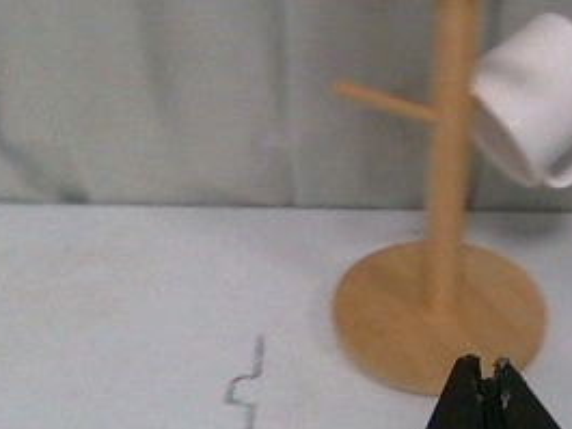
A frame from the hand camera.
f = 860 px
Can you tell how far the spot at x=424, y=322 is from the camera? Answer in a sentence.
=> In this image, the depth of the spot at x=424, y=322 is roughly 488 millimeters.
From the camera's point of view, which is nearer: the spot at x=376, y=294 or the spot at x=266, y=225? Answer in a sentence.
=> Of the spot at x=376, y=294 and the spot at x=266, y=225, the one in front from the camera's view is the spot at x=376, y=294.
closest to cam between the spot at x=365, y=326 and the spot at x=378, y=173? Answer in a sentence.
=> Comparing the spot at x=365, y=326 and the spot at x=378, y=173, the smaller distance from the camera belongs to the spot at x=365, y=326.
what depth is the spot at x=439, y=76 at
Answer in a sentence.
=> From the viewpoint of this photo, the spot at x=439, y=76 is 408 millimeters away.
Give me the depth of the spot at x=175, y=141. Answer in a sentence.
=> The distance from the camera to the spot at x=175, y=141 is 572 millimeters.
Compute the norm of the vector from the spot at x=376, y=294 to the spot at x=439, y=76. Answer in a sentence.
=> The segment joining the spot at x=376, y=294 and the spot at x=439, y=76 has a length of 154 millimeters.
